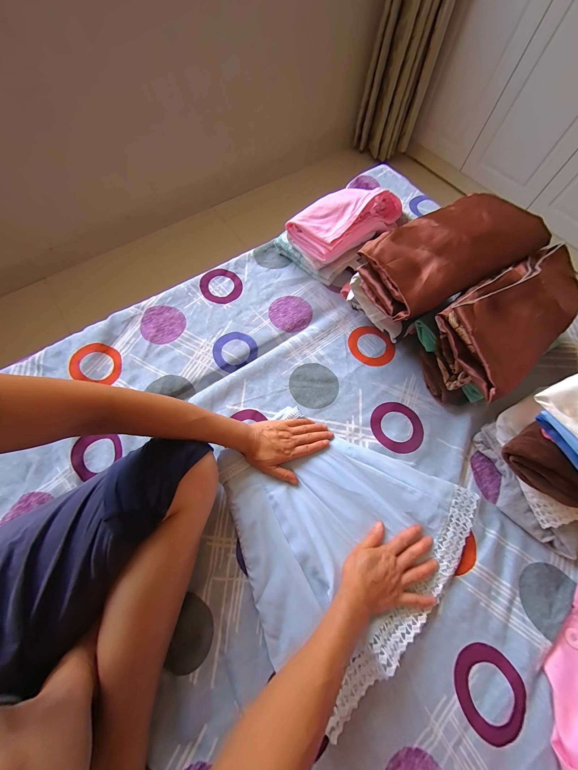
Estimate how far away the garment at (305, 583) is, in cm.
39.9
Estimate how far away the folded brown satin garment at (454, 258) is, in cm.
42.6
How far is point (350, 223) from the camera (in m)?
0.531
